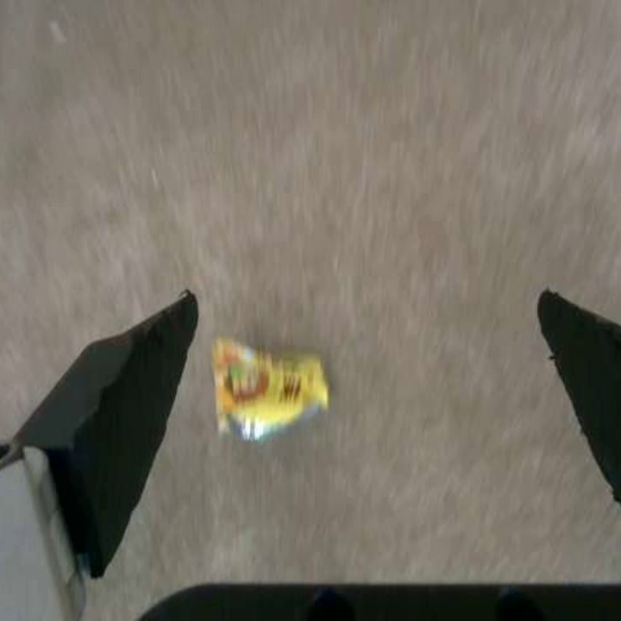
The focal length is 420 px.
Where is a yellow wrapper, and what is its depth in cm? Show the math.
Position in the image: (268, 387)
Edge pixels: (214, 388), (329, 388)
Size in the image = 329 − 214 = 115 px
True size ≈ 9.3 cm
Depth = focal length × true size / size in the image = 420 × 9.3 / 115 = 34.0 cm
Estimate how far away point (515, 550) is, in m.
0.30
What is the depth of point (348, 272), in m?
0.36
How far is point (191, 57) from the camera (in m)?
0.45
